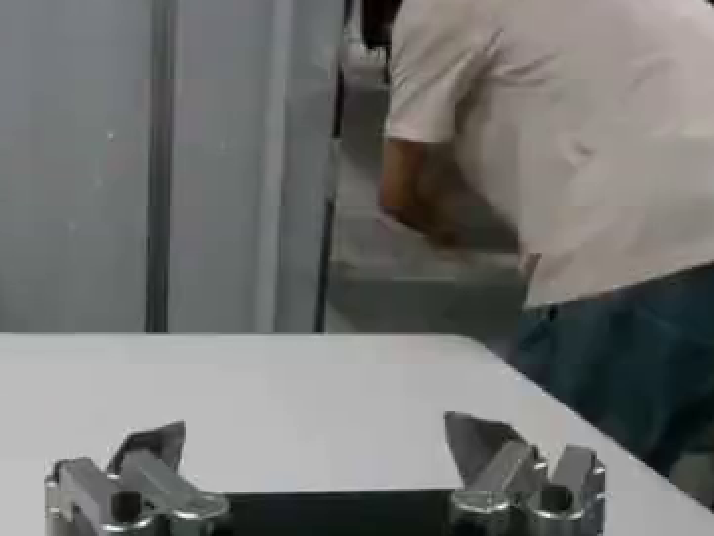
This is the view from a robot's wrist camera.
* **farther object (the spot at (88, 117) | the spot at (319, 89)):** the spot at (88, 117)
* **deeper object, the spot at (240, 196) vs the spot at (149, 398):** the spot at (240, 196)
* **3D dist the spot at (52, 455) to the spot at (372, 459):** 20.0 cm
